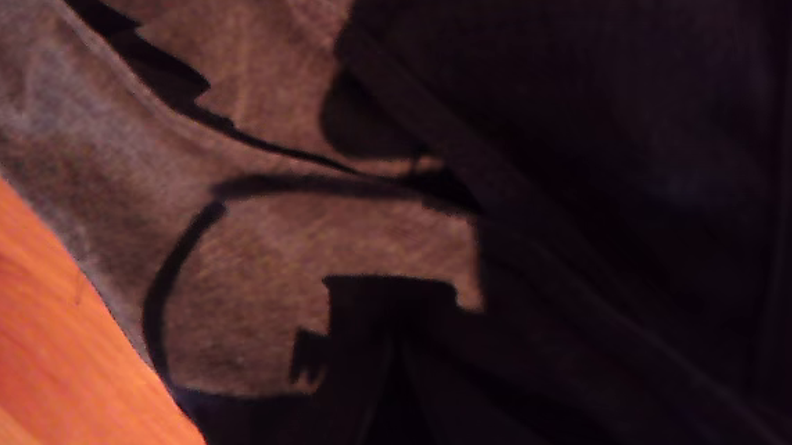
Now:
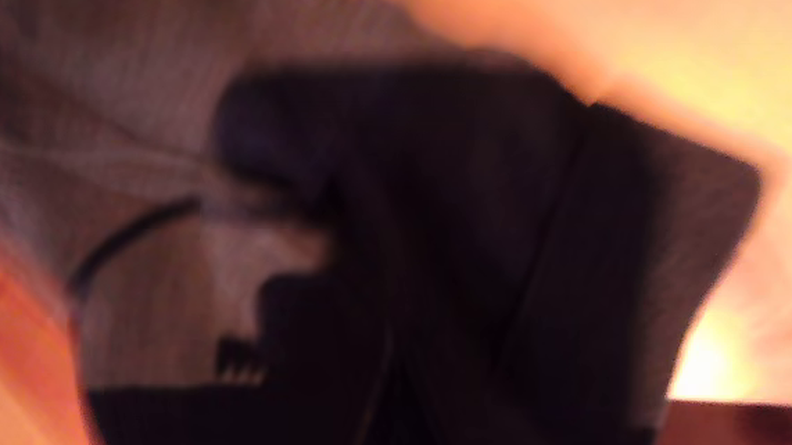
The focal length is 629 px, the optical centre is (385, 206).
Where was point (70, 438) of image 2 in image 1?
[26, 399]
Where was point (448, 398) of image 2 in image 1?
on the gripper
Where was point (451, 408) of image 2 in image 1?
on the gripper
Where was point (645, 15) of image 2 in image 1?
out of view
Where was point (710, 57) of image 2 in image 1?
out of view
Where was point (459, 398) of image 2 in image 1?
on the gripper
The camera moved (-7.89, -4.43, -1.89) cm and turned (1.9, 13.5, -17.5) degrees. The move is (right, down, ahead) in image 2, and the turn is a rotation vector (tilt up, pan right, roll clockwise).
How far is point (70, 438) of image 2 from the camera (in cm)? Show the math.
In image 1: (26, 399)
Lens distortion: small
With the camera's turn undone = (26, 399) rotated by (-1.9, -13.5, 17.5) degrees = (-268, 296)
Disparity in x = -268 − 70 = -338 px
Pixels from centre = -268 − 385 = -653 px
Depth = (focal length × move right − pixels from centre × move ahead) ÷ disparity = (629 × (-7.89) − (-653) × (-1.89)) ÷ (-338) = (-4962.81 − 1234.17) ÷ (-338) = -6196.98 ÷ (-338) = 18.3 cm
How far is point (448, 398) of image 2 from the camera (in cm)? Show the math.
In image 1: it moves with the camera, so can't triangulate
Depth by eye ≈ 9.6 cm
